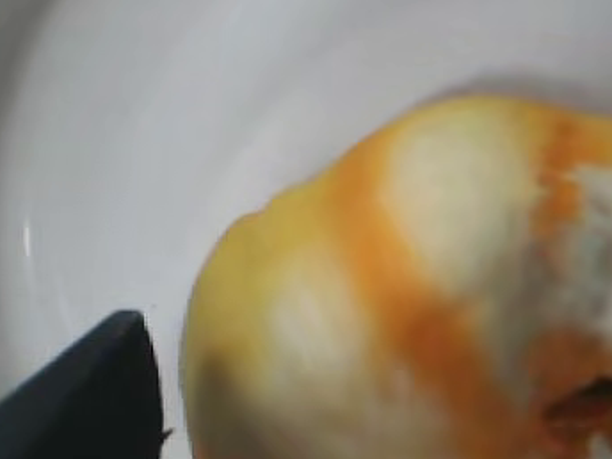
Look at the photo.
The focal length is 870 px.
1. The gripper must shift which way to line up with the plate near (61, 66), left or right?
Left
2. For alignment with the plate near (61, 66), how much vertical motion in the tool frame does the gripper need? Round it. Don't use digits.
Up three centimetres
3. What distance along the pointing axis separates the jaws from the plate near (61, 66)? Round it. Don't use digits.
Five centimetres
